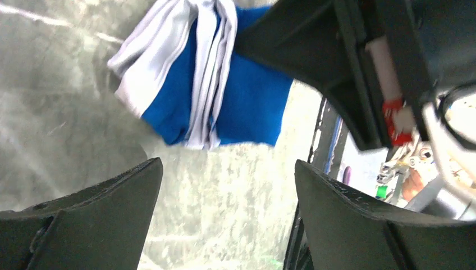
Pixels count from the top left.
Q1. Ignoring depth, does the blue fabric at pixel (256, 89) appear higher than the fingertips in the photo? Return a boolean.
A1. true

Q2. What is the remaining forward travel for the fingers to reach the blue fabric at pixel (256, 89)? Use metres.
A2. about 0.050 m

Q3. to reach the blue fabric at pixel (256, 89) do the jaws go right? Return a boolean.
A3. true

